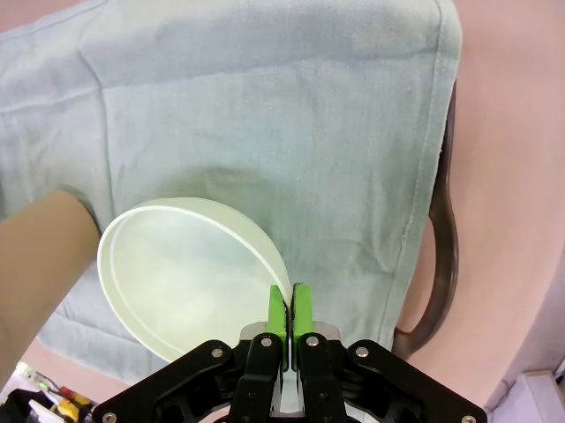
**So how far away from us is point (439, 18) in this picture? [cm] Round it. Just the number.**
11

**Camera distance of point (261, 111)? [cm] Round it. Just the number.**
16

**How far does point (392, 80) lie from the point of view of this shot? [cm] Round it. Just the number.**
14

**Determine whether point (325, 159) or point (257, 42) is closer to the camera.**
point (257, 42)

